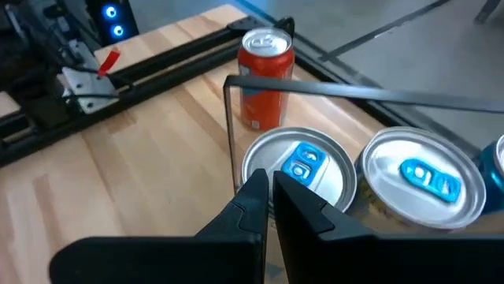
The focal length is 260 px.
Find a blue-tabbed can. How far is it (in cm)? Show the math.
Pixel: (491, 158)
Edges: (489, 144), (489, 212)
Apparent span = 212 - 144 = 68 px
True span ≈ 3.3 cm
Distance from the camera = focal length × true span / apparent span = 260 × 3.3 / 68 = 12.6 cm
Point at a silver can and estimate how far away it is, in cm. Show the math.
Pixel: (294, 150)
Edges: (241, 171), (352, 167)
Apparent span = √((352 - 241)² + (171 - 167)²) = 111 px
True span ≈ 5.3 cm
Distance from the camera = focal length × true span / apparent span = 260 × 5.3 / 111 = 12.4 cm
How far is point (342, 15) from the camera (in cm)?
217.7
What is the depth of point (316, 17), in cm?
215.9
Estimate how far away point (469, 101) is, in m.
0.14
